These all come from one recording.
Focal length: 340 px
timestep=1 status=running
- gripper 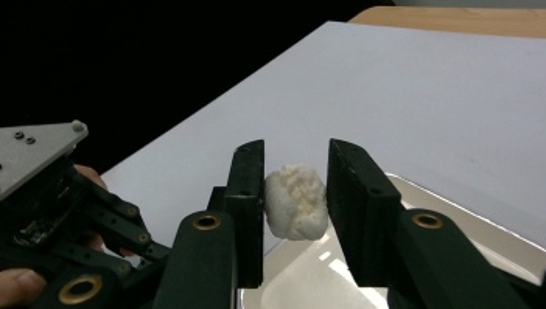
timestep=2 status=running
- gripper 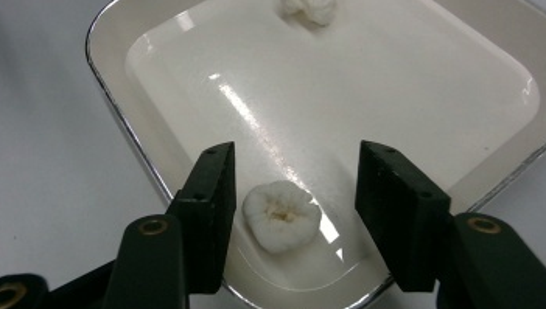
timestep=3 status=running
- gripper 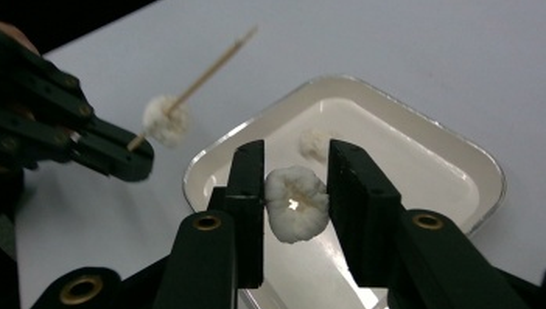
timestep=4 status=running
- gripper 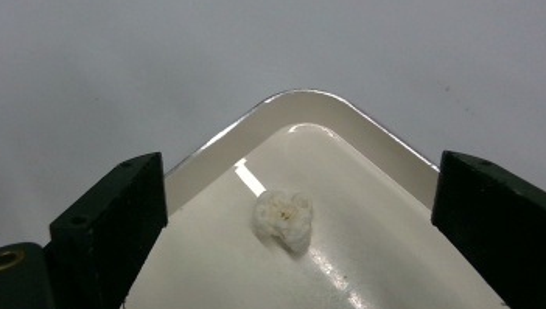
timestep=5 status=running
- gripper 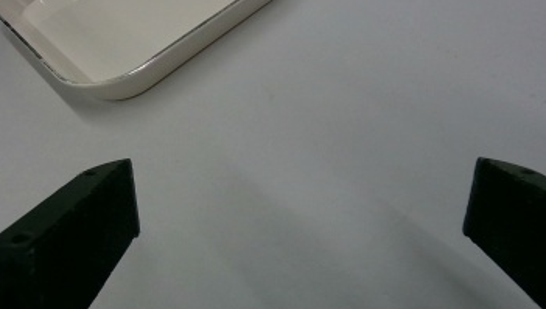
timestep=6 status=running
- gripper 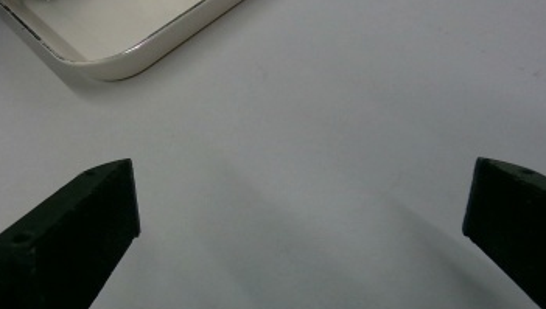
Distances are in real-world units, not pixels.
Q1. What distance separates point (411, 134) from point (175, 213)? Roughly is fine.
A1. They're about 4 inches apart.

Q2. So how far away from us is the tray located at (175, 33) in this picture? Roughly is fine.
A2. Roughly 7 inches.

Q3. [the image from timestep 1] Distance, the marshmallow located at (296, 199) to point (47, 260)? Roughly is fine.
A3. I'd say 7 inches.

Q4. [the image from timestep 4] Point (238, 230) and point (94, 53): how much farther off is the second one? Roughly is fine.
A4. Estimated 3 inches.

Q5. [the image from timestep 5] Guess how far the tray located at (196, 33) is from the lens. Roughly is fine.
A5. It's about 6 inches away.

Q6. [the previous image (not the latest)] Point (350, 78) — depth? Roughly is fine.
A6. 6 inches or so.

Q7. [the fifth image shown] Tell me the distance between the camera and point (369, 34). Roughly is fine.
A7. I'd estimate 7 inches.

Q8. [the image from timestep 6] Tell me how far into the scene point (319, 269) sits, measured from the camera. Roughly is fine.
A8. It's 4 inches away.

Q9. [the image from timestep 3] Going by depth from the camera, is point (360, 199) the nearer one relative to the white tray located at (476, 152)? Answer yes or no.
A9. yes

